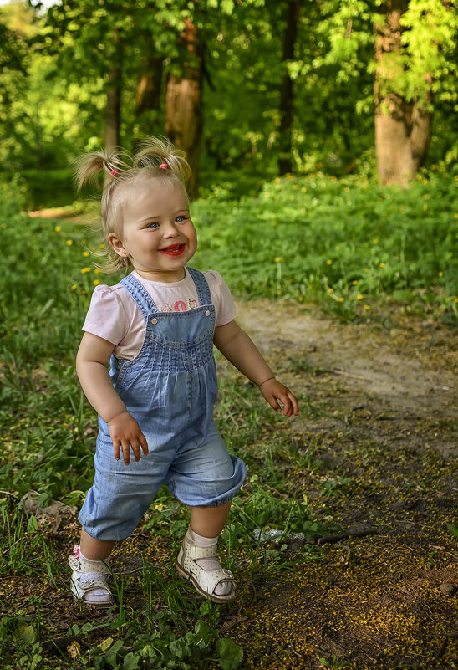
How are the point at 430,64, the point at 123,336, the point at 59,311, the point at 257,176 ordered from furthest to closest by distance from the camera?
the point at 257,176 > the point at 430,64 > the point at 59,311 > the point at 123,336

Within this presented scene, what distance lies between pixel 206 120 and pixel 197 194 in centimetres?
784

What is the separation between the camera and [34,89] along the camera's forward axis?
1297 inches

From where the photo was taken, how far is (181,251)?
2.10 metres

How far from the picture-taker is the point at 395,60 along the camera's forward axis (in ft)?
34.7

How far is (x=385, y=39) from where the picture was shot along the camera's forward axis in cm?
1095

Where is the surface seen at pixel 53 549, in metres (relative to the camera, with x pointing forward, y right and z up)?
(2.51, -0.66, -0.81)

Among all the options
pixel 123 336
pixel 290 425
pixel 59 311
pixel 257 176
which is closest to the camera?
pixel 123 336

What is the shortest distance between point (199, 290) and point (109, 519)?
2.58 ft

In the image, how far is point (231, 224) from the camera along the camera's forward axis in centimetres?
852

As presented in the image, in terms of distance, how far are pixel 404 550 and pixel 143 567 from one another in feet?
3.07

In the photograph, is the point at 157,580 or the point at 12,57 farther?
the point at 12,57

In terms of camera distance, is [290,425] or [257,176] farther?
[257,176]

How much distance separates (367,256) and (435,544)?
4.45 m

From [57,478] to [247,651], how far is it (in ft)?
4.38

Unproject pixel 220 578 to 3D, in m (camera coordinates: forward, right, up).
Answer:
(2.16, -0.03, -0.79)

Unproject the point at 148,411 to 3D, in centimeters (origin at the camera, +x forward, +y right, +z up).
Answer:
(207, -25, -24)

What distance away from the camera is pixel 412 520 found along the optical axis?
2.67m

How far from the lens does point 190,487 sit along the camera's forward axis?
2.15m

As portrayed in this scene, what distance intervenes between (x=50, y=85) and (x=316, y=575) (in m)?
34.1

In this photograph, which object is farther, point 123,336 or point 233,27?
point 233,27

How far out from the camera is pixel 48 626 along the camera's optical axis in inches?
81.4

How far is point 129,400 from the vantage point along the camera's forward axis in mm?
2094
